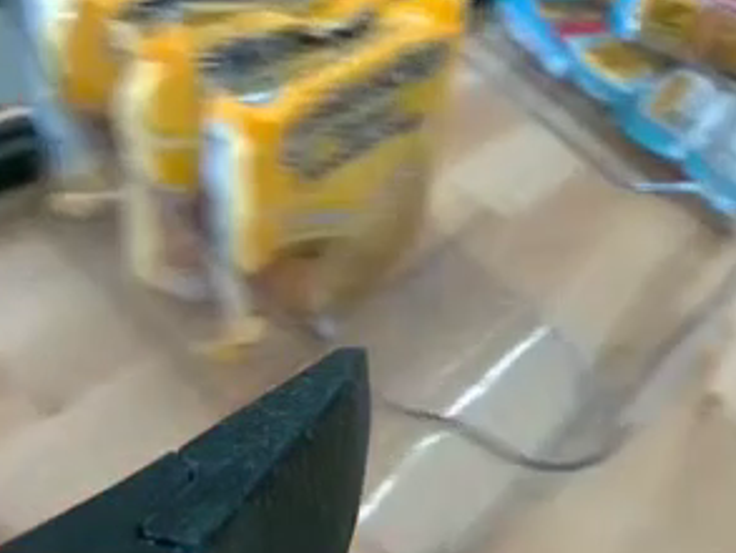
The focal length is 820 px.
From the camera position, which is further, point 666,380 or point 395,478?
point 666,380

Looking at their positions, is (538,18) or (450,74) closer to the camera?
(450,74)

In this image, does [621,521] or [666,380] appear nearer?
[621,521]

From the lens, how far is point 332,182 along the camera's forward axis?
30.0 centimetres

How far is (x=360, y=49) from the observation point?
12.00 inches

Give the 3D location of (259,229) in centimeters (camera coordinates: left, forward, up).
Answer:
(3.5, 27.8, 1.6)

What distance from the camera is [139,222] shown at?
0.319 meters

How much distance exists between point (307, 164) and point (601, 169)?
254 mm

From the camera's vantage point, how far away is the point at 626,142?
503 millimetres

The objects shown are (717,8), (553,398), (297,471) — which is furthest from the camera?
(717,8)

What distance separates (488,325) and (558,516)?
0.094 metres

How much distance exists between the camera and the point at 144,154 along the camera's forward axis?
29.6 centimetres

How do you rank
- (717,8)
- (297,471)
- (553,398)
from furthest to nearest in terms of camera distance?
(717,8) > (553,398) > (297,471)

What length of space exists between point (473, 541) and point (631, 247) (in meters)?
0.206

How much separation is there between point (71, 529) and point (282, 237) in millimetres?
226

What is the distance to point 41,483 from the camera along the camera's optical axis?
28.5 centimetres

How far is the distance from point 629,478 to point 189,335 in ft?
0.629

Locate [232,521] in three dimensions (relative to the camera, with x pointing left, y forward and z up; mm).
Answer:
(10, 67, -19)

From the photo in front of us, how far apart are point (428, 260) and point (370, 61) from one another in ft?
0.407

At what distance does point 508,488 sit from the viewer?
0.325 metres

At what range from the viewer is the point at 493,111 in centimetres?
48.5

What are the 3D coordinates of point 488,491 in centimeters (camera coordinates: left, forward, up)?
(-4.8, 32.2, -8.5)

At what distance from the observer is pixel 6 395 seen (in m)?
0.301
